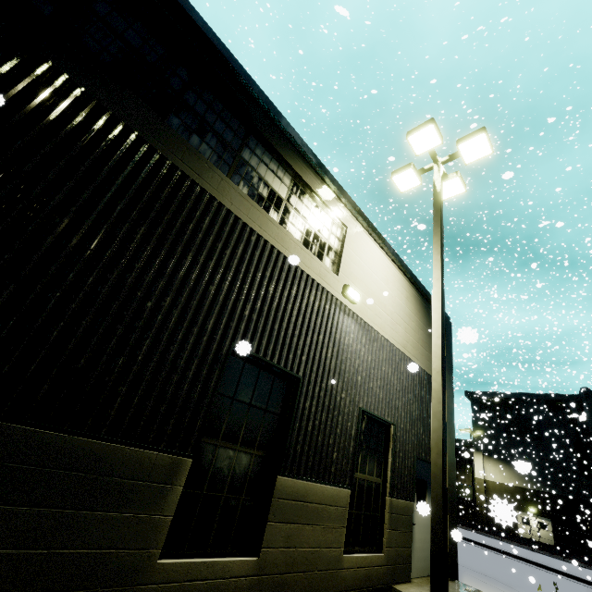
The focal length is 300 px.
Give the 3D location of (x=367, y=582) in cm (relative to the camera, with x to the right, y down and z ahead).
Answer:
(134, 535, 553)

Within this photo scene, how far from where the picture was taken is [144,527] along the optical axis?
10.4 ft

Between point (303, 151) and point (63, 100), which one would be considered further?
point (303, 151)

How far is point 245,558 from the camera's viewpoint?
13.0ft

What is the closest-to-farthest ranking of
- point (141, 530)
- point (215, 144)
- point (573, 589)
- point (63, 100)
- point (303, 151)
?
point (141, 530) → point (63, 100) → point (215, 144) → point (303, 151) → point (573, 589)

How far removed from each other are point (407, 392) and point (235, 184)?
679 cm

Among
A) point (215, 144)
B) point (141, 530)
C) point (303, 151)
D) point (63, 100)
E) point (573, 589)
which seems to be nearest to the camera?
point (141, 530)

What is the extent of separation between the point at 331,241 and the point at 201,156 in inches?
137

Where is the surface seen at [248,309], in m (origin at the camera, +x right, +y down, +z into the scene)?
(-0.76, 0.21, 4.70)

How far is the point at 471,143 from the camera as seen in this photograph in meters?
7.36

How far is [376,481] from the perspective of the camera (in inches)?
259

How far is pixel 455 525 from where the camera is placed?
8258mm

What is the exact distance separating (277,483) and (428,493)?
6004mm

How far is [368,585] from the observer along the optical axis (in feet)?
18.1

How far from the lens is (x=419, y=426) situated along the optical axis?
8203mm

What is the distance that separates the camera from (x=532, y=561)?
16688 mm

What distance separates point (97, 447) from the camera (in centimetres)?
301

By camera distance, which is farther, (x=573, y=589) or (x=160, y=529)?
(x=573, y=589)

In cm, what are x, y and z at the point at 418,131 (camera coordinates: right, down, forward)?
(306, -410, 739)

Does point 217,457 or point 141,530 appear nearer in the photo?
point 141,530

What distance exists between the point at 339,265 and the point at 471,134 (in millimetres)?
4688

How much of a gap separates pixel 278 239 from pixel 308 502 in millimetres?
4526

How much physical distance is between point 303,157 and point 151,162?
3562 millimetres
